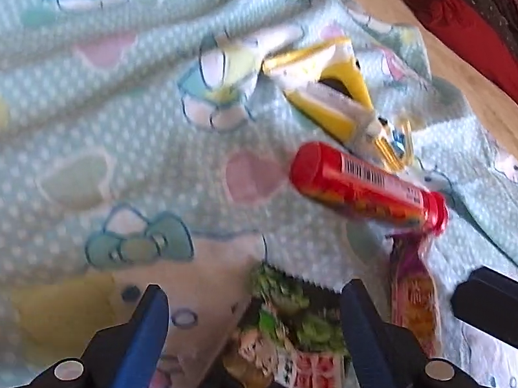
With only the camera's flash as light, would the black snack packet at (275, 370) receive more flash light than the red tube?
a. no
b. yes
b
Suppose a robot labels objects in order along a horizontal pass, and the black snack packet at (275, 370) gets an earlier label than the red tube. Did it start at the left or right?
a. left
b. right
a
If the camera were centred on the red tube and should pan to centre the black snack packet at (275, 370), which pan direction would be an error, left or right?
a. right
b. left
a
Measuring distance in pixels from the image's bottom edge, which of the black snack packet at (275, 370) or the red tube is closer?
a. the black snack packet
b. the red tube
a
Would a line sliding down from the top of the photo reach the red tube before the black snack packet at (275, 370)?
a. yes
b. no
a
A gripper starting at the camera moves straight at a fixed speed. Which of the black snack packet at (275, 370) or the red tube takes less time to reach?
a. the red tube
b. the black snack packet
b
